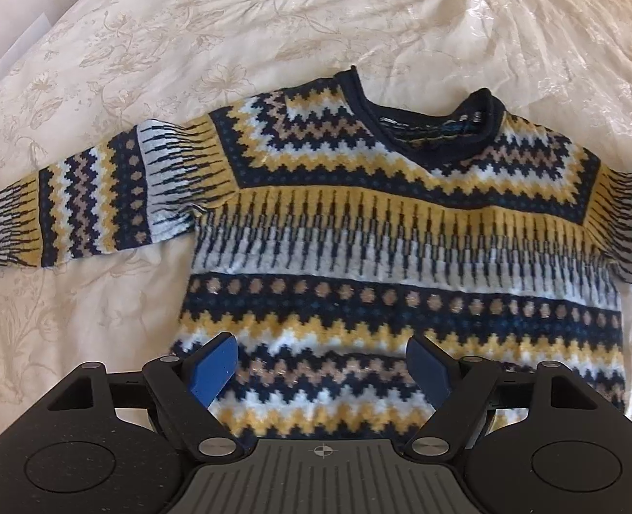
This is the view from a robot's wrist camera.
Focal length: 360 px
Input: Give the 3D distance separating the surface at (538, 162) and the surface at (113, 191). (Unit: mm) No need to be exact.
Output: Roughly 432 mm.
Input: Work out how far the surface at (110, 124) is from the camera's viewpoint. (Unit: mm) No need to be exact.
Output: 347 mm from the camera.
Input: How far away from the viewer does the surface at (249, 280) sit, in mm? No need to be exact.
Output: Somewhere near 276 mm.
